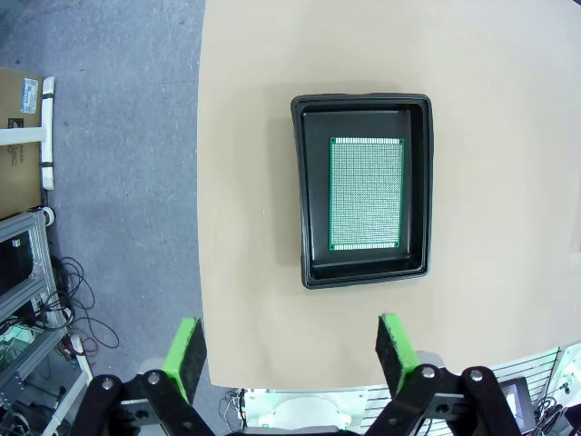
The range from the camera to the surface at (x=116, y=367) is 142 cm.
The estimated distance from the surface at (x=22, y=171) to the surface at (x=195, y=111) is 78 cm.
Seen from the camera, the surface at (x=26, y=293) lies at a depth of 98 cm.
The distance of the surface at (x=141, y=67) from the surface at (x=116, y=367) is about 144 cm.
